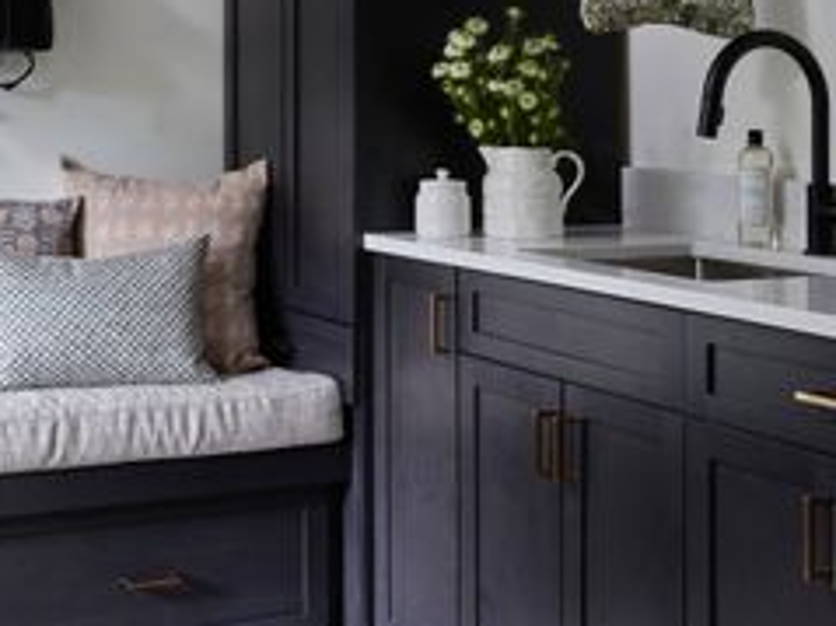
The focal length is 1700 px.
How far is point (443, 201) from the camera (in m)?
3.318
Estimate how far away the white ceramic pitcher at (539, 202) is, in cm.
331.4
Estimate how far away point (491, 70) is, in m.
3.348
